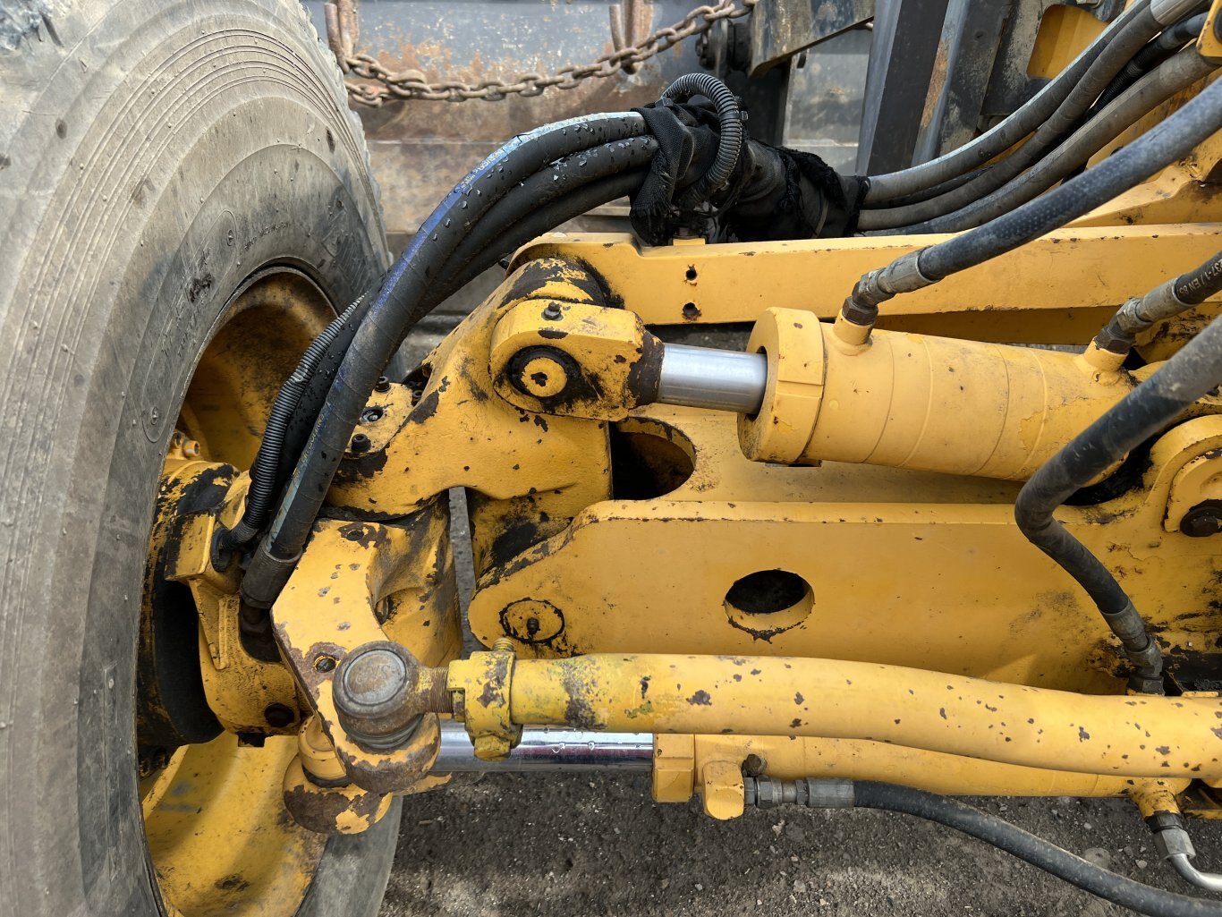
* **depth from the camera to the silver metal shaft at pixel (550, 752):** 82.8 cm.
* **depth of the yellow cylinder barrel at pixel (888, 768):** 81.3 cm.
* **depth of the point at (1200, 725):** 70.1 cm.
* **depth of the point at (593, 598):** 83.3 cm.
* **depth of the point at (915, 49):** 120.1 cm.
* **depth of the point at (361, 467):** 76.5 cm.
